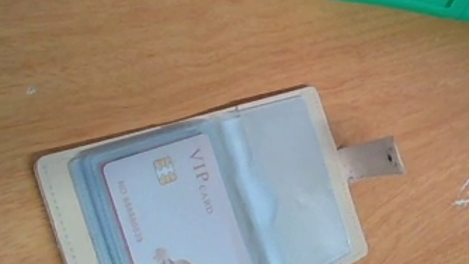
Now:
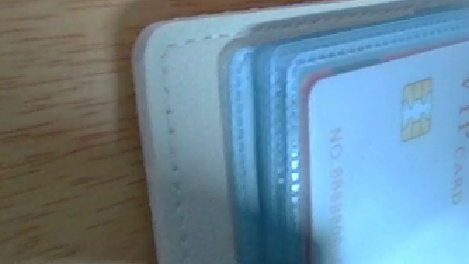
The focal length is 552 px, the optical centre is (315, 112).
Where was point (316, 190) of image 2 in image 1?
[118, 206]
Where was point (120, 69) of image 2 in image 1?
[31, 176]
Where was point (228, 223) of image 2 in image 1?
[85, 227]
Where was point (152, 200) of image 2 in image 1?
[51, 221]
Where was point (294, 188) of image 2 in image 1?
[108, 207]
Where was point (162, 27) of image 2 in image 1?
[43, 157]
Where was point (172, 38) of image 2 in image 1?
[47, 160]
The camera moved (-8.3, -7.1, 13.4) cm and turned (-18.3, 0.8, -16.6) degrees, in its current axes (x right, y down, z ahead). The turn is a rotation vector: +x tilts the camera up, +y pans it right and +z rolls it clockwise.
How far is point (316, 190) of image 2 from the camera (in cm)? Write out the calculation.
Same point in image 1: (118, 206)
Lens distortion: small
Without the rotation = (118, 206) rotated by (18.3, -0.8, 16.6) degrees = (113, -32)
Disparity in y = -32 - 190 = -222 px
Pixels from centre = -32 - 112 = -144 px
Depth = (focal length * move down - pixels from centre * move ahead) / disparity = (552 * (-7.1) - (-144) * 13.4) / (-222) = (-3919.2 - (-1929.6)) / (-222) = -1989.6 / (-222) = 9.0 cm
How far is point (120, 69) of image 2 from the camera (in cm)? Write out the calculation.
Same point in image 1: (31, 176)
Lens distortion: small
Without the rotation = (31, 176) rotated by (18.3, -0.8, 16.6) degrees = (29, -90)
Disparity in y = -90 - 69 = -159 px
Pixels from centre = -90 - 112 = -202 px
Depth = (focal length * move down - pixels from centre * move ahead) / disparity = (552 * (-7.1) - (-202) * 13.4) / (-159) = (-3919.2 - (-2706.8)) / (-159) = -1212.4 / (-159) = 7.6 cm
